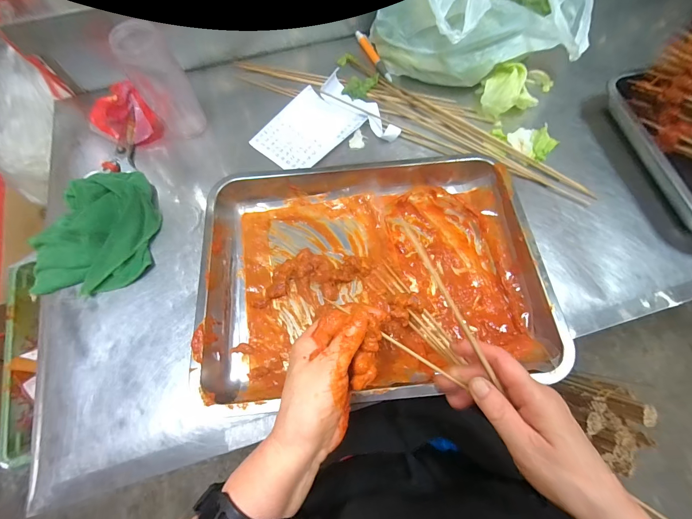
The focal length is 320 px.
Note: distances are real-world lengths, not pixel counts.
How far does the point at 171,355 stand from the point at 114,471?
12.3cm

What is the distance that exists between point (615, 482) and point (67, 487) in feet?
1.621

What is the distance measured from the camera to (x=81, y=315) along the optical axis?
0.397 meters

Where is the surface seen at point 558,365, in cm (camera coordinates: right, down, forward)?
(21.4, 10.6, 32.5)

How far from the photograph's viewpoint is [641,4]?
2.477ft

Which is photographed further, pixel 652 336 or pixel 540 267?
pixel 652 336

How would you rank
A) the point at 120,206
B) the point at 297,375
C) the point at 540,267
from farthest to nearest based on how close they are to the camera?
the point at 120,206
the point at 540,267
the point at 297,375

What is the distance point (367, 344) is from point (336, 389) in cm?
4.9

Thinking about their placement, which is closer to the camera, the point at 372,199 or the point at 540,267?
the point at 540,267

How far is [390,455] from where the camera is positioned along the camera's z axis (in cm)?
32.0

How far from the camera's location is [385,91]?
536 millimetres

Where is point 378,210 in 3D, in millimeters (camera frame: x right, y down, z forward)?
(44, -68, 445)

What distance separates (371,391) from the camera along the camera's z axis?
317 mm

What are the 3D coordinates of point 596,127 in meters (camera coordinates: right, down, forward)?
(0.417, -0.220, 0.539)

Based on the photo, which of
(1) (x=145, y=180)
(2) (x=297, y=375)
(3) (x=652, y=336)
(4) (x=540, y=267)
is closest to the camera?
(2) (x=297, y=375)

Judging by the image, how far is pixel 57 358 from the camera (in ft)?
1.277

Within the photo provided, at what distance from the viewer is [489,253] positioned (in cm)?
42.2

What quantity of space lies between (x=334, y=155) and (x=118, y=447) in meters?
0.447

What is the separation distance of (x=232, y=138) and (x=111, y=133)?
180mm

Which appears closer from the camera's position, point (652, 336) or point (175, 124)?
point (175, 124)

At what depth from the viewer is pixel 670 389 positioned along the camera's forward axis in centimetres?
95.0

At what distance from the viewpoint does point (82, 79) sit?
21.13 inches

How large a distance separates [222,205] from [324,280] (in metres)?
0.169
